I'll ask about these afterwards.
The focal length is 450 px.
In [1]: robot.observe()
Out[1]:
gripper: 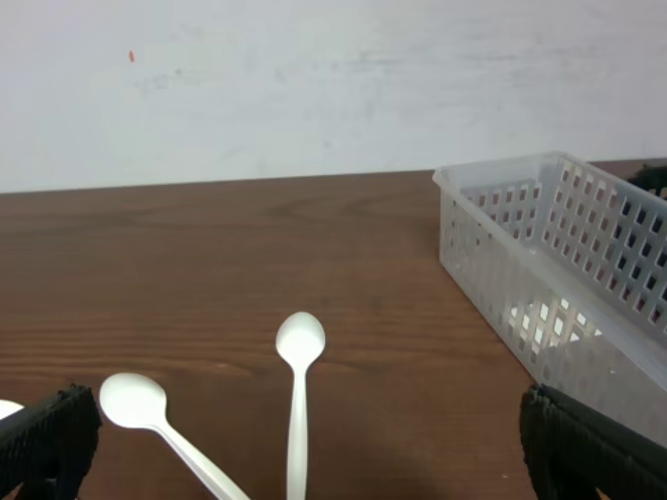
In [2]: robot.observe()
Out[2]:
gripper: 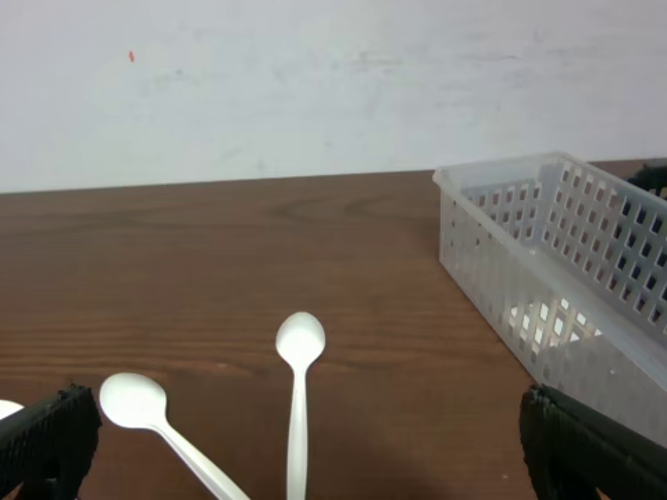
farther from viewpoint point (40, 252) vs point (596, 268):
Point (40, 252)
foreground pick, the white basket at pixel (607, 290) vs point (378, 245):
The white basket at pixel (607, 290)
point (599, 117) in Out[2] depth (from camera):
60.5 cm
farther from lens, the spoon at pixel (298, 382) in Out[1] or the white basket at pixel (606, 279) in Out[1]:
The white basket
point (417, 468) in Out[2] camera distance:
25.7 cm
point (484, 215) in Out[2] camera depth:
31.9 cm
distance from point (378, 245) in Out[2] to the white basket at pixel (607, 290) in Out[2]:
19.8 cm
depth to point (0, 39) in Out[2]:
50.0 cm
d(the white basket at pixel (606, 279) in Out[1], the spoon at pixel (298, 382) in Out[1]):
25.3 cm
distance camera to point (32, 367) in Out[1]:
32.4 cm
